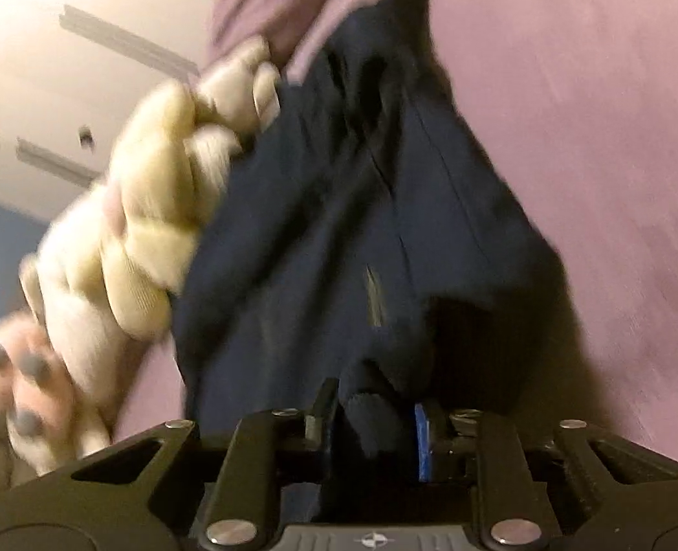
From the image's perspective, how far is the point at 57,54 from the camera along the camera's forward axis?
77.40 inches

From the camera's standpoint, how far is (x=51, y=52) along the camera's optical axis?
76.94 inches

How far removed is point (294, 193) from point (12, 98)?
2484mm

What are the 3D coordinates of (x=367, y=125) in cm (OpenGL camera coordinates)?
(2.3, 12.9, -40.3)

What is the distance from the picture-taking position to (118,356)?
116.8 centimetres

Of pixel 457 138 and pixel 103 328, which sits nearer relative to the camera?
pixel 457 138

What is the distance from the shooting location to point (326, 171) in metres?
0.449

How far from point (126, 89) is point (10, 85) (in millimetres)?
700

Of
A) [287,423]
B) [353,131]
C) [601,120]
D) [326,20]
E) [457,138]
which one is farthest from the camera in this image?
[326,20]

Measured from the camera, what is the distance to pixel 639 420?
0.153 meters

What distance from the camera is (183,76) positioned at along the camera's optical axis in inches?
85.72

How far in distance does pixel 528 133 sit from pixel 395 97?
0.461 feet

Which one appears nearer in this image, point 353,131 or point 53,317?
point 353,131

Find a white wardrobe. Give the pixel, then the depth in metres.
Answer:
[11,1], 1.711 metres

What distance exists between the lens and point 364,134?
0.411 m

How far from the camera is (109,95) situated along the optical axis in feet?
7.150

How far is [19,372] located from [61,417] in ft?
0.624

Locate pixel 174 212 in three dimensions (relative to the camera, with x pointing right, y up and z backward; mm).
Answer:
(-287, 110, -810)
